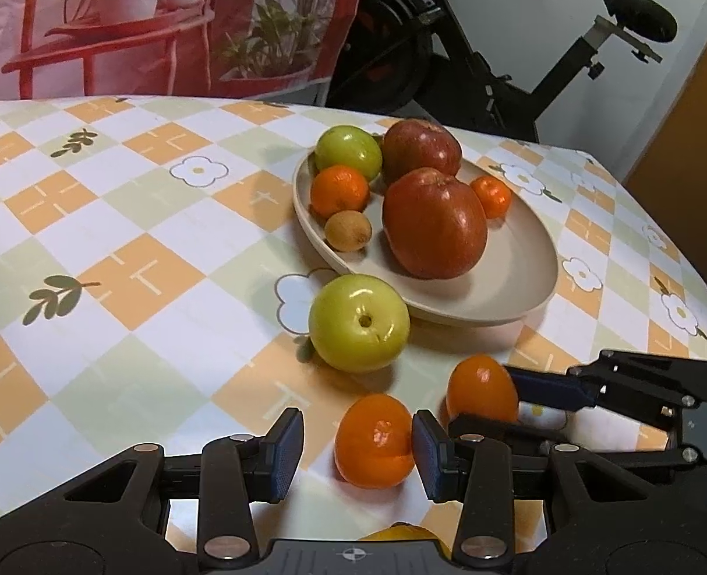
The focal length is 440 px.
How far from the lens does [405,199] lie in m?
0.250

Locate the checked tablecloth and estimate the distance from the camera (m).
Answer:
[71, 249], 0.222 m

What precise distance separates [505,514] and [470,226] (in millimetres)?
196

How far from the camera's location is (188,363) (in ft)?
0.645

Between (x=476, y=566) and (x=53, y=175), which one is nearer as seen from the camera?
(x=476, y=566)

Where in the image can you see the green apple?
(360, 322)

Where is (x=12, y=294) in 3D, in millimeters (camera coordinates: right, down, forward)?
(-191, 0, 189)

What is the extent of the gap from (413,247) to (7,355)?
0.230 meters

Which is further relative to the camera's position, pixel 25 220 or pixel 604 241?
pixel 604 241

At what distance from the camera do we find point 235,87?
0.966 metres

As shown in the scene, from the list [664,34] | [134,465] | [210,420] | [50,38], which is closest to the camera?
[134,465]

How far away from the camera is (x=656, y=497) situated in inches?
2.38

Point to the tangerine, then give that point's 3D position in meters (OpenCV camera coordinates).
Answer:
(375, 440), at (0.008, 0.058, 0.160)

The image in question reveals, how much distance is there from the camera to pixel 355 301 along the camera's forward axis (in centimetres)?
19.3

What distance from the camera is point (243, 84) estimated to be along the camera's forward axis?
984mm

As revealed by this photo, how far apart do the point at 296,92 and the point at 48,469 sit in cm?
122.0

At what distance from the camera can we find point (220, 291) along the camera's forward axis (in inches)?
9.09

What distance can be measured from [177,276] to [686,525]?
0.796ft

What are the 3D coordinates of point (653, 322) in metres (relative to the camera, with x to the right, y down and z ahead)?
(0.269, 0.027, 0.323)

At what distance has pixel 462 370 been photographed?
19.8cm
